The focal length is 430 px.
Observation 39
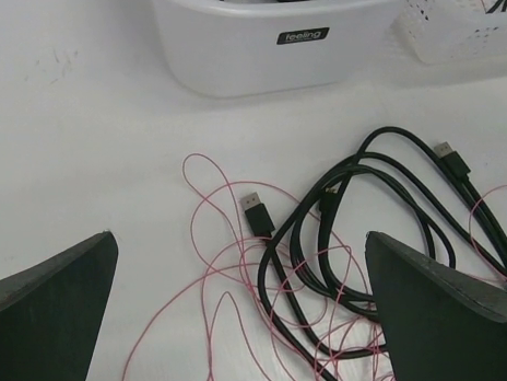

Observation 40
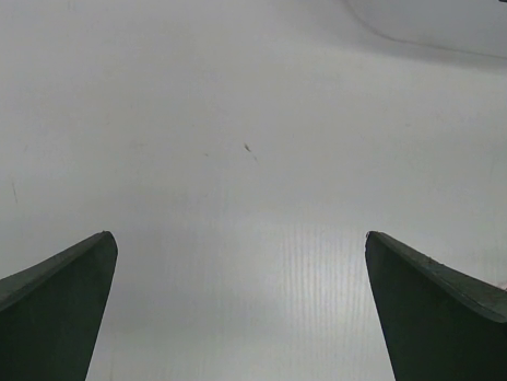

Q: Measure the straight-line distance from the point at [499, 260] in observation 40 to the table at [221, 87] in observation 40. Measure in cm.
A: 26.2cm
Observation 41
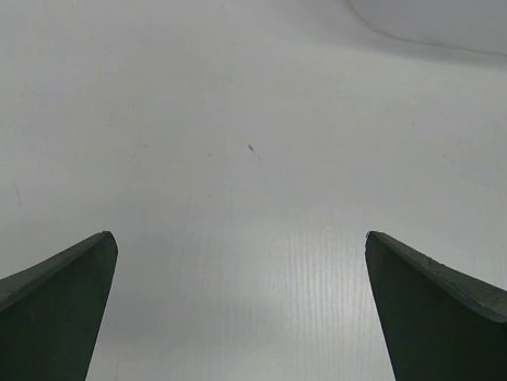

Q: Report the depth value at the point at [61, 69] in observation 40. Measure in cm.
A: 34.5cm
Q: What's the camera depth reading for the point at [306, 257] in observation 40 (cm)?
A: 33.3cm
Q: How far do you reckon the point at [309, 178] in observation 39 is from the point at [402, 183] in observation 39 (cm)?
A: 9.5cm
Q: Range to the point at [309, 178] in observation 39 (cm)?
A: 41.9cm
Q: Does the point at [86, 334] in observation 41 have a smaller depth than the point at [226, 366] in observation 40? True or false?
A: true
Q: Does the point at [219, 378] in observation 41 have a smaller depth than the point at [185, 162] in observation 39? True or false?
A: true
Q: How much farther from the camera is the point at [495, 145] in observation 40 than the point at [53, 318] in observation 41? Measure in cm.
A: 25.7cm
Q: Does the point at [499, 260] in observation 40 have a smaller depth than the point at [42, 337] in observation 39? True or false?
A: false
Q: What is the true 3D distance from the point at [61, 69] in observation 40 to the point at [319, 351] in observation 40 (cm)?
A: 30.2cm
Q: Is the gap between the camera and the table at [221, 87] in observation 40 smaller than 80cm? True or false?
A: true
